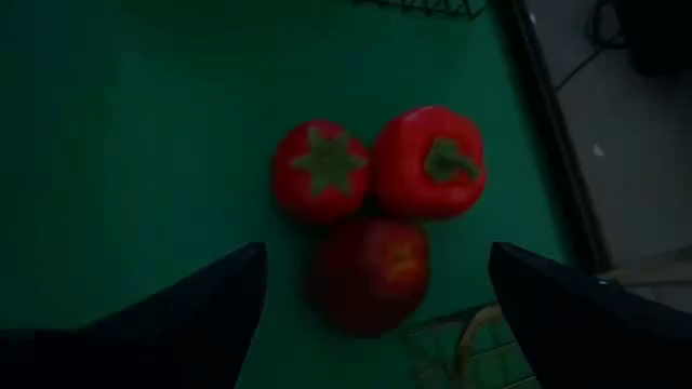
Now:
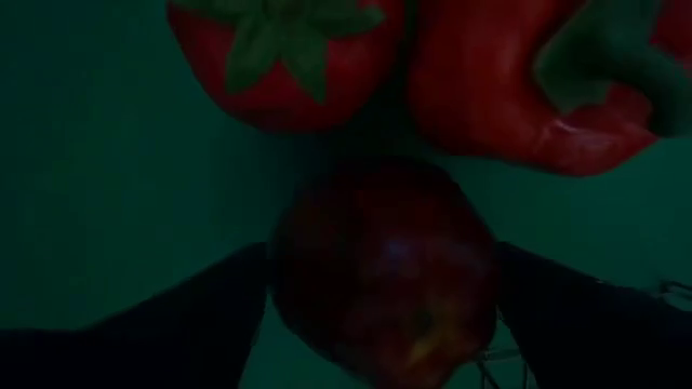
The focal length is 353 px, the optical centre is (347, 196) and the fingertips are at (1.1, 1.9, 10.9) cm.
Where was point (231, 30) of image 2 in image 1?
[308, 175]
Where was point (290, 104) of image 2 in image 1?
[335, 201]
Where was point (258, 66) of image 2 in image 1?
[322, 186]
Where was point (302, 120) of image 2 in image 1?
[340, 209]
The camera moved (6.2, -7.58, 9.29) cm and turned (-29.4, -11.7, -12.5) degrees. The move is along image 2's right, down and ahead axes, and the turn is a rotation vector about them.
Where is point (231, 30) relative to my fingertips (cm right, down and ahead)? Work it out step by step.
Match in image 1: (308, 175)
Lens distortion: small
Without the rotation = (308, 175) rotated by (29.4, 11.7, 12.5) degrees = (410, -32)
Disparity in x = 410 - 231 = 179 px
Pixels from centre = 410 - 347 = 63 px
Depth = (focal length × move right - pixels from centre × move ahead) / disparity = (353 × 6.2 - 63 × 9.29) / 179 = (2188.6 - 585.27) / 179 = 1603.33 / 179 = 9.0 cm
Right of the camera = (x - centre x) × depth / focal length = (231 - 347) × 9.0 / 353 = -3.0 cm
Down from the camera = (y - centre y) × depth / focal length = (30 - 196) × 9.0 / 353 = -4.2 cm
Offset = (right, down, depth) - fingertips = (-3.0, -4.2, 9.0) - (1.1, 1.9, 10.9) = (-4.1, -6.1, -1.9) cm
Is that point where the fingertips would close? no
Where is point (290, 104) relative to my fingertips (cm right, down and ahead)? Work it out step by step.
Match in image 1: (335, 201)
Lens distortion: small
Without the rotation = (335, 201) rotated by (29.4, 11.7, 12.5) degrees = (434, 9)
Disparity in x = 434 - 290 = 144 px
Pixels from centre = 434 - 347 = 87 px
Depth = (focal length × move right - pixels from centre × move ahead) / disparity = (353 × 6.2 - 87 × 9.29) / 144 = (2188.6 - 808.23) / 144 = 1380.37 / 144 = 9.6 cm
Right of the camera = (x - centre x) × depth / focal length = (290 - 347) × 9.6 / 353 = -1.6 cm
Down from the camera = (y - centre y) × depth / focal length = (104 - 196) × 9.6 / 353 = -2.5 cm
Offset = (right, down, depth) - fingertips = (-1.6, -2.5, 9.6) - (1.1, 1.9, 10.9) = (-2.7, -4.4, -1.3) cm
Is that point where the fingertips would close? no
